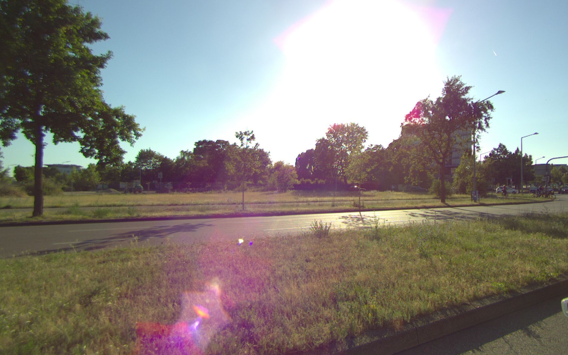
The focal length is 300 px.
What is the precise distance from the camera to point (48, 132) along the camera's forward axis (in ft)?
47.0

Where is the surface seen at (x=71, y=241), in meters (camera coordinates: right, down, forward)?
(-5.80, 1.68, 8.25)

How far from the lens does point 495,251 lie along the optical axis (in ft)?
18.6

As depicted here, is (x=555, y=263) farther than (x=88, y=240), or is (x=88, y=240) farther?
(x=88, y=240)

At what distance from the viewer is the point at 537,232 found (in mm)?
7675

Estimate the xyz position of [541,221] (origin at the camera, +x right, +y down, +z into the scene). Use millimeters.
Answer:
(7997, 1324, 9424)

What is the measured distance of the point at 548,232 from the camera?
7733 mm

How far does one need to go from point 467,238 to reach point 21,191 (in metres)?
46.6

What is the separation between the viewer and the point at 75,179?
75.0 metres

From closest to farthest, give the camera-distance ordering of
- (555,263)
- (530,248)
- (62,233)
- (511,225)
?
(555,263), (530,248), (511,225), (62,233)

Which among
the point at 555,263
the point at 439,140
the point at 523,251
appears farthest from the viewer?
the point at 439,140

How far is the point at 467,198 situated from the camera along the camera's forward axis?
33.5 m

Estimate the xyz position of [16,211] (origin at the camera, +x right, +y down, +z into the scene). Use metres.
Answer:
(-14.07, 1.70, 15.89)

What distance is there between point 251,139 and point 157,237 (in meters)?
10.1

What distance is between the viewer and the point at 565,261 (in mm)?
5095

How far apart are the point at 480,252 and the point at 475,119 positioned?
25402 mm

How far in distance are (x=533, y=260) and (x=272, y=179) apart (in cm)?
6605

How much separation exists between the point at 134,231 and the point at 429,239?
9206 mm

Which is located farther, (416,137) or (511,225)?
(416,137)

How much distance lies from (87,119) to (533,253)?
17.6 meters

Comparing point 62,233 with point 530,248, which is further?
point 62,233

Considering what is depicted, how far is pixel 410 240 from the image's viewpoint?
6.54 meters

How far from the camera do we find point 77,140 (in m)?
15.7
